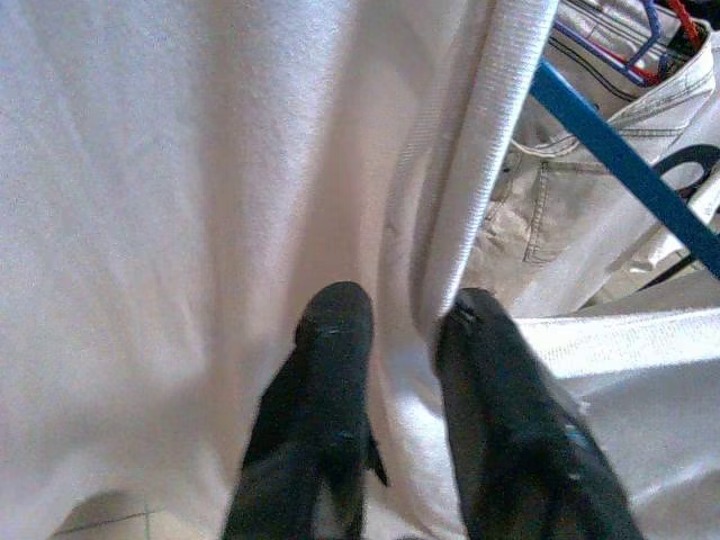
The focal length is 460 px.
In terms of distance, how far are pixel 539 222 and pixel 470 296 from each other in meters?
0.569

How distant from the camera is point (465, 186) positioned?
8.1cm

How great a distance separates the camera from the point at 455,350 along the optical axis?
0.081 metres

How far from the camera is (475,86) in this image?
2.86 inches

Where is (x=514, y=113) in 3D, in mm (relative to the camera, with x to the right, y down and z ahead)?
(25, -26, 75)

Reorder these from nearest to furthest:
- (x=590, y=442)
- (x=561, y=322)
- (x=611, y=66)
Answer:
(x=590, y=442) → (x=561, y=322) → (x=611, y=66)

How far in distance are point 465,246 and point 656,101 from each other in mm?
515

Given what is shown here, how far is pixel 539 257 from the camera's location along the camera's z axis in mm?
638

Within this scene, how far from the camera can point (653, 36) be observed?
485mm

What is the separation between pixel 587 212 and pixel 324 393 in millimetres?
599

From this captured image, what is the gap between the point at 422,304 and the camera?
89 mm

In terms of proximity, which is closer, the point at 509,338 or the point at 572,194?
the point at 509,338

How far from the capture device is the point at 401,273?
0.093 meters

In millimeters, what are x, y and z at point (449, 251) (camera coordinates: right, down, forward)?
(15, -3, 83)

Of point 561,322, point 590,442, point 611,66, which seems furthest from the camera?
point 611,66

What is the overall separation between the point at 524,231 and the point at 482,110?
0.586 meters

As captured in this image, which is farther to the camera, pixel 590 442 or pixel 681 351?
pixel 681 351

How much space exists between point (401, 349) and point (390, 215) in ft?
0.094

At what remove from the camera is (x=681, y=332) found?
11.3 centimetres

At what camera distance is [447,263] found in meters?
0.083

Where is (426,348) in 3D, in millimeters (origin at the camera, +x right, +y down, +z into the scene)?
(13, 16, 97)

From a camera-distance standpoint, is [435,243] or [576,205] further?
[576,205]

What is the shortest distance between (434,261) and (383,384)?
3.6 cm
